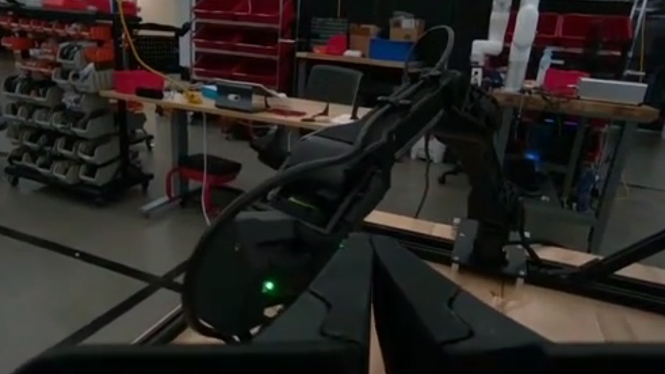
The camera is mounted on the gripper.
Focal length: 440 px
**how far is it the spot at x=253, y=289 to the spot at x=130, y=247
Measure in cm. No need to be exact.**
They're about 259 centimetres apart.

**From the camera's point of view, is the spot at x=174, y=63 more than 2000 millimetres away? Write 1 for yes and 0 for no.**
1

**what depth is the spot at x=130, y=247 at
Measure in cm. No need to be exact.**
The depth is 259 centimetres.

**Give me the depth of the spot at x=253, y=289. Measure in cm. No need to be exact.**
Estimated at 29 centimetres.

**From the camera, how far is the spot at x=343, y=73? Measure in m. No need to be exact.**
Around 3.12 metres.

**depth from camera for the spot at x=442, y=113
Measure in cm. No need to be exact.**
The camera is 45 centimetres from the spot at x=442, y=113.

